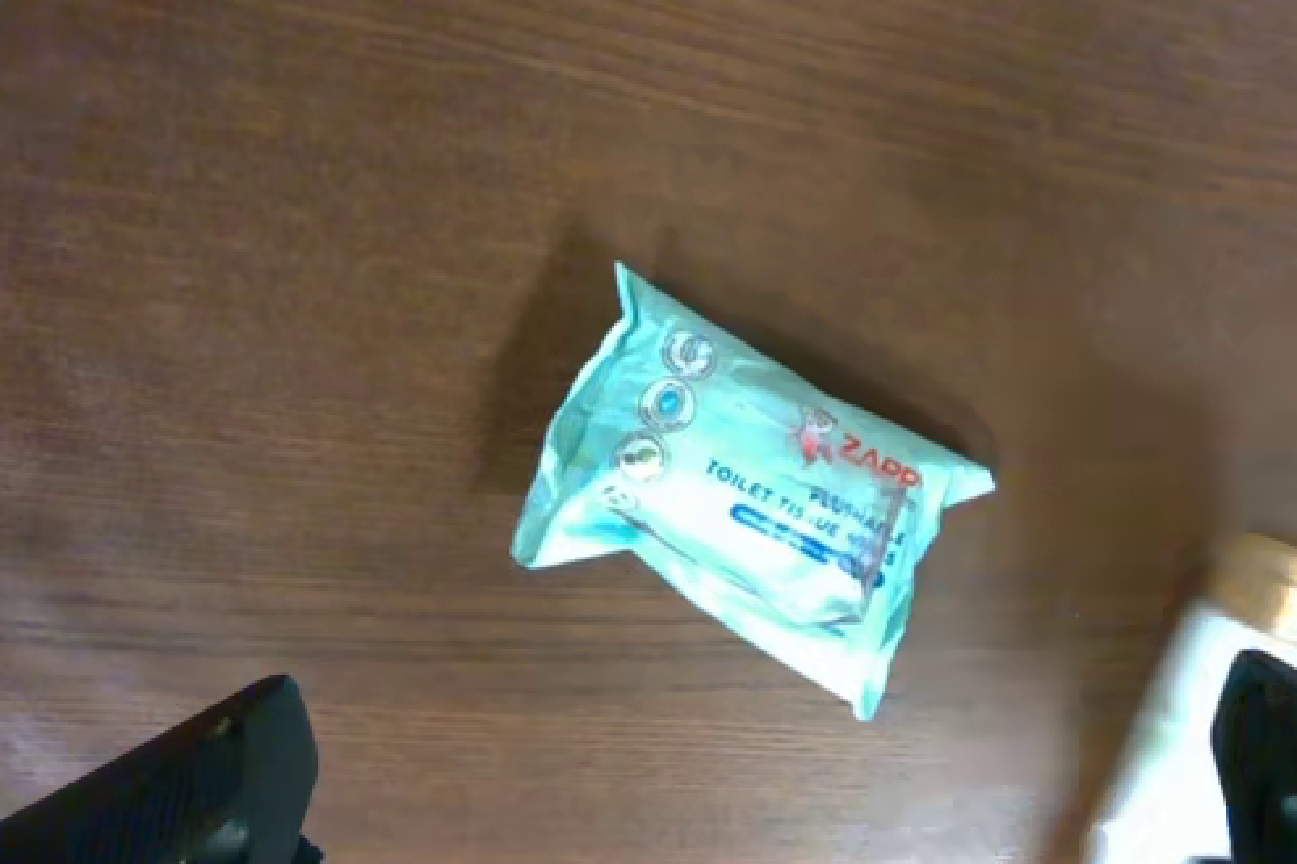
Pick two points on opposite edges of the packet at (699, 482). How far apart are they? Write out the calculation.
Real size ≈ 10.8 cm
Edge pixels: (559, 408), (912, 594)
Size in pixels = √((912 − 559)² + (594 − 408)²) = 399 px
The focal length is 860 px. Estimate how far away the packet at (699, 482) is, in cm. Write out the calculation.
Distance from the camera = focal length × real size / size in pixels = 860 × 10.8 / 399 = 23.3 cm
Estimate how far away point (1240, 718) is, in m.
0.084
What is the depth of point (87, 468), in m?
0.219
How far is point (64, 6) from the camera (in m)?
0.207
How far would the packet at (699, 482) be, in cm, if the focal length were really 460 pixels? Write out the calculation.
Distance from the camera = focal length × real size / size in pixels = 460 × 10.8 / 399 = 12.5 cm
